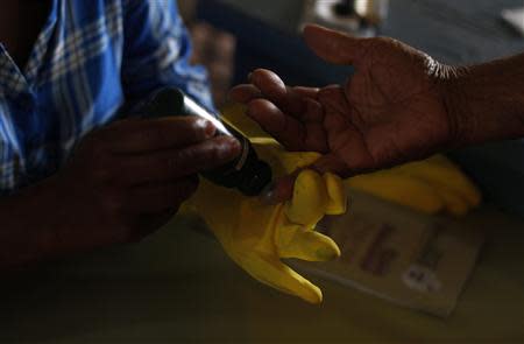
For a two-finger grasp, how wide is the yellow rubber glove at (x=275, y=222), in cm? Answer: roughly 11.0 centimetres
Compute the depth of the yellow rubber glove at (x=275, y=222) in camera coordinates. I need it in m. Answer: roughly 0.913 metres
